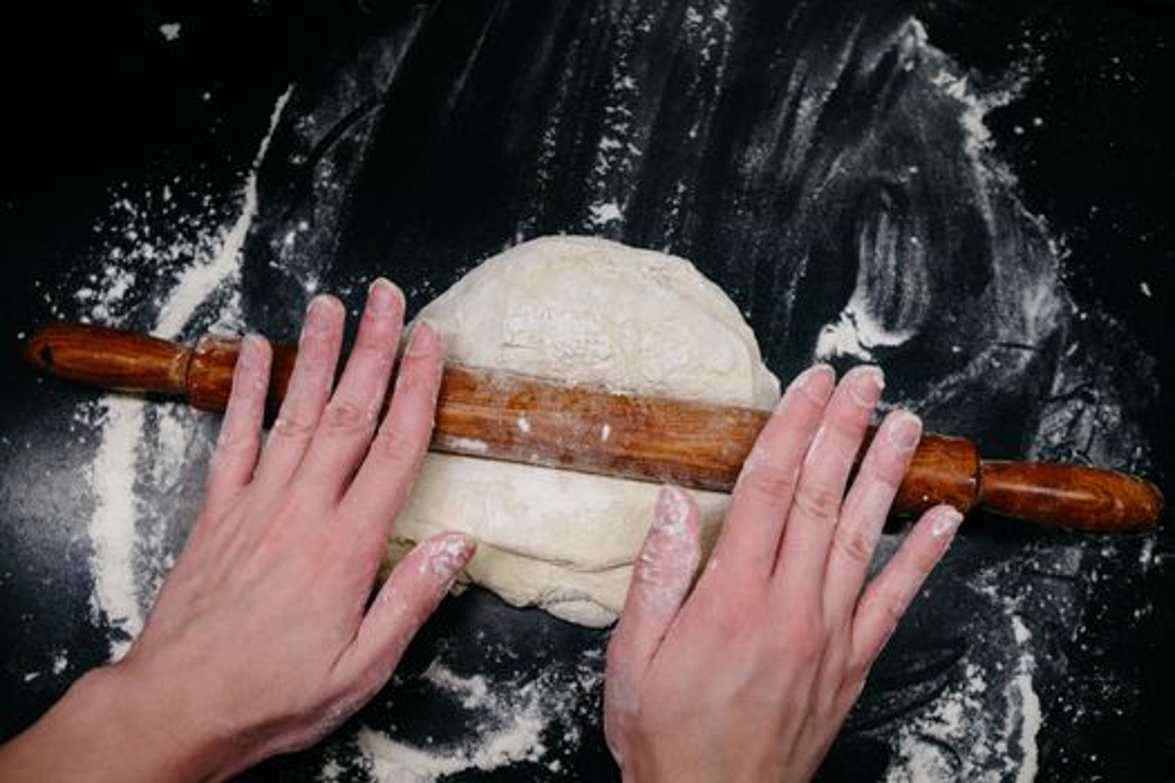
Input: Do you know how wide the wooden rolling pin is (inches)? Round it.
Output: 1
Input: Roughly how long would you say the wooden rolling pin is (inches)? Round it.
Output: 16
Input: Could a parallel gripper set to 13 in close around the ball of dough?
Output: yes
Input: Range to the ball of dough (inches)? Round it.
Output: 17
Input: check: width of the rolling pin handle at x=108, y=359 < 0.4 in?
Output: no
